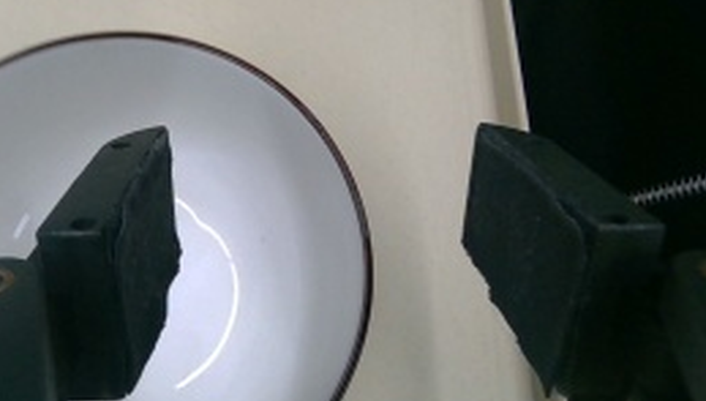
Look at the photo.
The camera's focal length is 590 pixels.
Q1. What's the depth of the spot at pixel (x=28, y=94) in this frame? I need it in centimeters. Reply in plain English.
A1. The depth of the spot at pixel (x=28, y=94) is 13.9 cm.

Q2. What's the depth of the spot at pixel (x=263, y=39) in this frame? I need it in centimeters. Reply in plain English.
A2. The depth of the spot at pixel (x=263, y=39) is 21.6 cm.

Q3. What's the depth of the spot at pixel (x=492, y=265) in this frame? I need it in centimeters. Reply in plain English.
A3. The depth of the spot at pixel (x=492, y=265) is 10.5 cm.

